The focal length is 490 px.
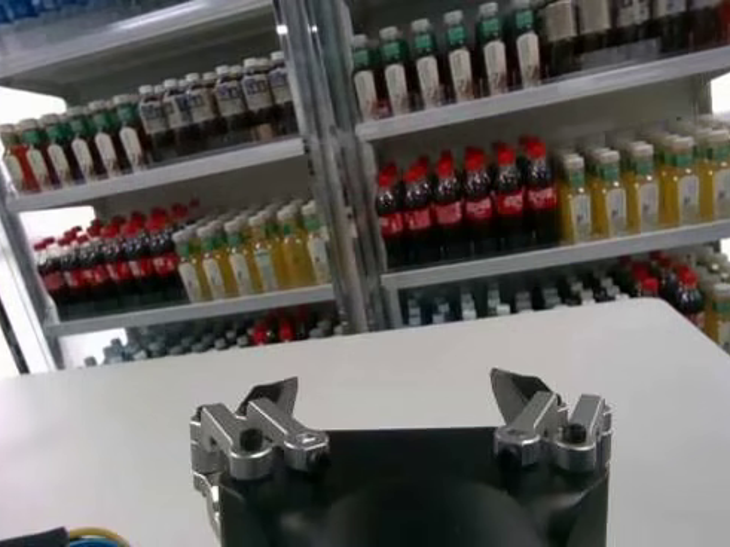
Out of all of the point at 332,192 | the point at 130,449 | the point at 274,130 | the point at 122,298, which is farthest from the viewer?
the point at 122,298

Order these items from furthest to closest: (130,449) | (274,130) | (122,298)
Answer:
(122,298) > (274,130) > (130,449)

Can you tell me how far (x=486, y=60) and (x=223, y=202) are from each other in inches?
35.37

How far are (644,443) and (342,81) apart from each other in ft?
3.15

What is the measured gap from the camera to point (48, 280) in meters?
1.39

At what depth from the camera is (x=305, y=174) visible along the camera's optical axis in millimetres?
1492

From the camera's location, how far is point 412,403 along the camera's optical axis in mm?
476

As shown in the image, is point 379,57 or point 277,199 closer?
point 379,57

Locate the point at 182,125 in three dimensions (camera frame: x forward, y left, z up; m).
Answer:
(1.245, 0.454, 0.367)

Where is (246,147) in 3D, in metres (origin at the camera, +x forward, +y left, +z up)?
(1.209, 0.287, 0.304)

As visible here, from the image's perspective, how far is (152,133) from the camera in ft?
4.14

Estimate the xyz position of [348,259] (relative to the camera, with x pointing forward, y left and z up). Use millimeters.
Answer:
(1088, 35, 31)

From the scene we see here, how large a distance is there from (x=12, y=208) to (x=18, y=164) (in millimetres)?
122

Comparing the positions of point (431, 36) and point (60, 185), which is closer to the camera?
point (431, 36)

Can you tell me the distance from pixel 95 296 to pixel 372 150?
33.72 inches

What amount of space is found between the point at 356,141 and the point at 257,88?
27.5cm

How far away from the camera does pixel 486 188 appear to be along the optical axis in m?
1.12

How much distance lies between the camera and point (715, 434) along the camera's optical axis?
0.35m

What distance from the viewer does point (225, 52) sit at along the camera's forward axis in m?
1.42

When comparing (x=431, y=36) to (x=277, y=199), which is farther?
(x=277, y=199)

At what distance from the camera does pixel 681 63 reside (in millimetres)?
957

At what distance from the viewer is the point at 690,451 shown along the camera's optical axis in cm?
34.0

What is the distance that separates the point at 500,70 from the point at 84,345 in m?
2.03
